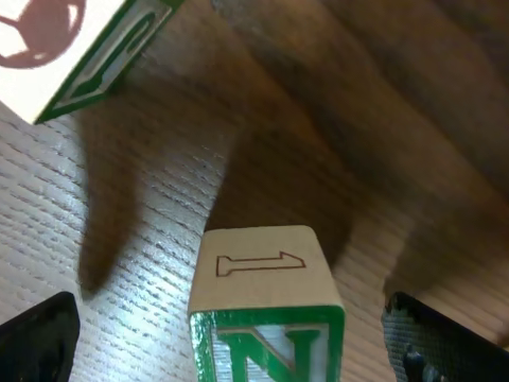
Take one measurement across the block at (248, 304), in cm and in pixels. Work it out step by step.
Real size ~ 2.9 cm
Edges: (189, 304), (341, 304)
Size in pixels = 341 - 189 = 152 px
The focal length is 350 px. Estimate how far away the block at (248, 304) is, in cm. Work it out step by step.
Distance = focal length * real size / size in pixels = 350 * 2.9 / 152 = 6.7 cm
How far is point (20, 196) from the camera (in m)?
0.09
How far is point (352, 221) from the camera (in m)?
0.09
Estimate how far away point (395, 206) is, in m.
0.09
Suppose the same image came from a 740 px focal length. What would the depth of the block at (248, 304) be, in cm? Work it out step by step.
Distance = focal length * real size / size in pixels = 740 * 2.9 / 152 = 14.1 cm
